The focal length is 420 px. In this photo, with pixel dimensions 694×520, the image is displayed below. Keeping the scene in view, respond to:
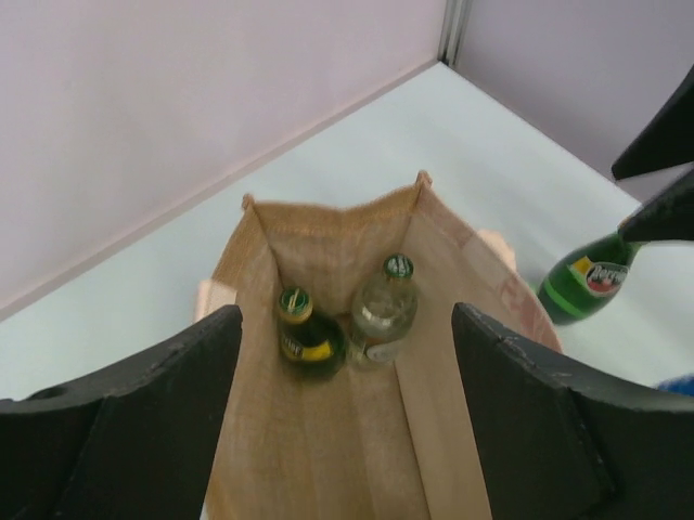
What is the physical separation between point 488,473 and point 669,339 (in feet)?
1.752

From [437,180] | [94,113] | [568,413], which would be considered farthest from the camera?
[437,180]

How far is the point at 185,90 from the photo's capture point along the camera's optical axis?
20.25 inches

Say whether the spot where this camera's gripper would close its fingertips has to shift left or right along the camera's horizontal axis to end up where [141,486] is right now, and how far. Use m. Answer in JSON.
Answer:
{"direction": "left", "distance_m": 0.039}

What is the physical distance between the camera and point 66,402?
6.8 centimetres

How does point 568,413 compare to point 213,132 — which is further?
point 213,132

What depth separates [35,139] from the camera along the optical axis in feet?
1.453

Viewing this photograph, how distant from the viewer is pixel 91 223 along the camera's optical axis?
56.0 centimetres

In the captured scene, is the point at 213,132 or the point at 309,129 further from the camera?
the point at 309,129

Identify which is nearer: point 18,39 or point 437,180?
point 18,39

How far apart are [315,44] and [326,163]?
16.6cm

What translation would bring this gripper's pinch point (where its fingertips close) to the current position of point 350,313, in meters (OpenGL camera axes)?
(0.002, -0.036, -0.307)

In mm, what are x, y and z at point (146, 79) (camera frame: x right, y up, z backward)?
(-231, 209, -476)

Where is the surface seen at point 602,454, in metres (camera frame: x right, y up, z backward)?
(0.037, -0.028, -0.061)

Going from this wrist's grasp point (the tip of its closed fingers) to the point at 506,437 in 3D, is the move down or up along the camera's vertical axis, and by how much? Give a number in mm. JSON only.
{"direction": "down", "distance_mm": 24}

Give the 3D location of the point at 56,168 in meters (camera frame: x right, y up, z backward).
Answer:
(-0.335, 0.109, -0.479)

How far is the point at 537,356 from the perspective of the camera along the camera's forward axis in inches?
3.69

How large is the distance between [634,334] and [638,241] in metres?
0.326

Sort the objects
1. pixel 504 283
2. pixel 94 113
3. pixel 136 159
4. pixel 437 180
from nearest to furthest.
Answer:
pixel 504 283, pixel 94 113, pixel 136 159, pixel 437 180

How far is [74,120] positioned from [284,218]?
12.20 inches

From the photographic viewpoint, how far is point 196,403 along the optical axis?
0.110 meters

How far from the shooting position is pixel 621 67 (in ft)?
1.935

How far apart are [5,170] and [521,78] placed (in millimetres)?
751

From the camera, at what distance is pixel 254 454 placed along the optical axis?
1.116 ft

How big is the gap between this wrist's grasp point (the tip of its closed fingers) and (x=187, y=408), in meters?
0.063

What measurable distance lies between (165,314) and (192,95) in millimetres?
278

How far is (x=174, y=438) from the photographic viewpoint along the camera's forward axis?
9.6cm
